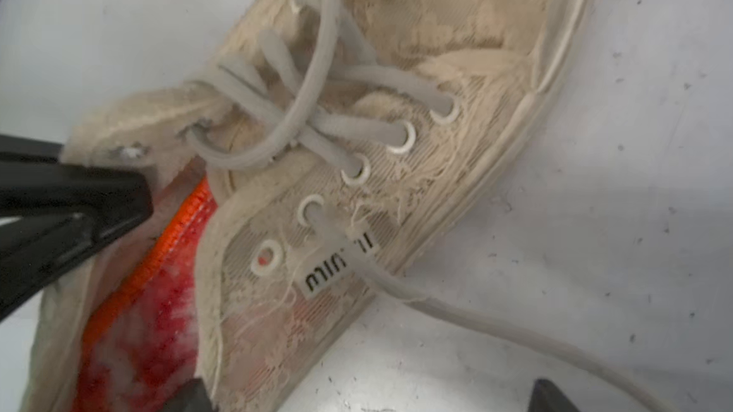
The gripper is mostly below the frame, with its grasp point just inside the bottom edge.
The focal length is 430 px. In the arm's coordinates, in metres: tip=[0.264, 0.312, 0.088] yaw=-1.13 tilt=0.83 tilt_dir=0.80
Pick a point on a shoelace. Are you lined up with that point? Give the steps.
Shoelace: pixel (307, 125)
Spot straight below the gripper: (439, 362)
Offset right in the image ≈ -0.019 m
Offset up in the image ≈ 0.063 m
Image right, in the arm's axes = (cos(yaw), sin(yaw)) = (cos(-1.13), sin(-1.13)) = (0.427, -0.904)
Image up, in the arm's axes = (-sin(yaw), cos(yaw)) = (0.904, 0.427)
Move = offset right × image right + offset up × image up = -0.019 × (0.427, -0.904) + 0.063 × (0.904, 0.427) = (0.049, 0.044) m
New position = tip + move = (0.264, 0.312) + (0.049, 0.044) = (0.313, 0.356) m
Length of the move = √(0.049² + 0.044²) = 0.066 m
Lined up (within 0.02 m)? 0.066 ≥ 0.02, so no
